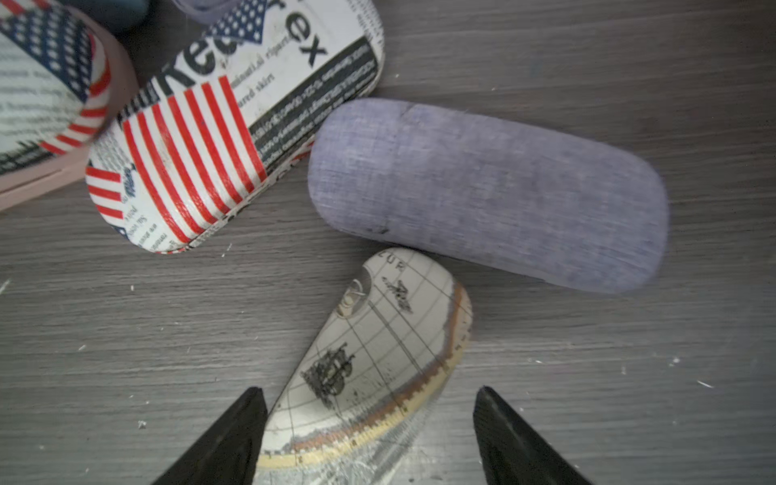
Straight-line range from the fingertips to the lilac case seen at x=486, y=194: 3.4 inches.
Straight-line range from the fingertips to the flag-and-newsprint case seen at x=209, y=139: 4.9 inches.
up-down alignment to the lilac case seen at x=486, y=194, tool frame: Up: 2.2 inches.
